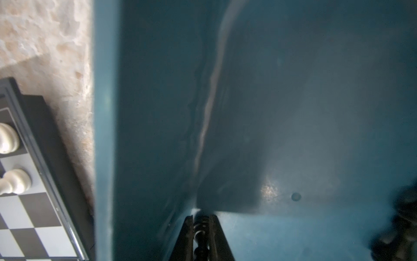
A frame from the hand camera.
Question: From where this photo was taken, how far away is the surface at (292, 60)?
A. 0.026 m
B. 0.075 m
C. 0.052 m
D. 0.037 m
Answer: B

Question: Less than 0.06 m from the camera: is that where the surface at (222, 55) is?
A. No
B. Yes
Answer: A

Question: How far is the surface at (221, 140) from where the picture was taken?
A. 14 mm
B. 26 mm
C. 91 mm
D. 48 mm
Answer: C

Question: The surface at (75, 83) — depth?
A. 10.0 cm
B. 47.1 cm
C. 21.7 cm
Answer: A

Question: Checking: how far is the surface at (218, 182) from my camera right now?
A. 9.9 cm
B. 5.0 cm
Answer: A

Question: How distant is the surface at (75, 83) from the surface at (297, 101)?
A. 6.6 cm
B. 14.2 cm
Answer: B

